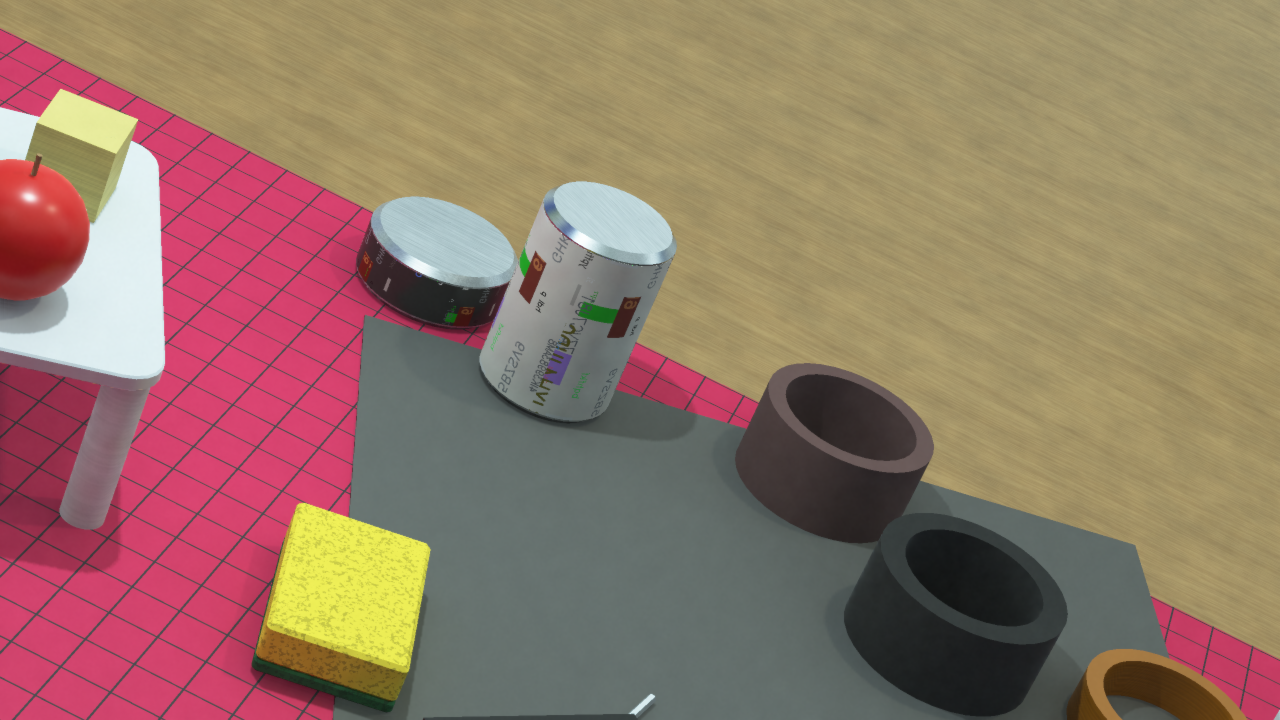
more distant of the spot at [653, 341] / the spot at [388, 627]	the spot at [653, 341]
Distance (the can at [436, 262], the spot at [653, 341])	1.42 metres
nearer item, the spot at [738, 302] vs the spot at [453, 365]	the spot at [453, 365]
the can at [436, 262] observed depth	1.62 metres
farther from lens, the spot at [344, 550] or the spot at [1016, 529]	the spot at [1016, 529]
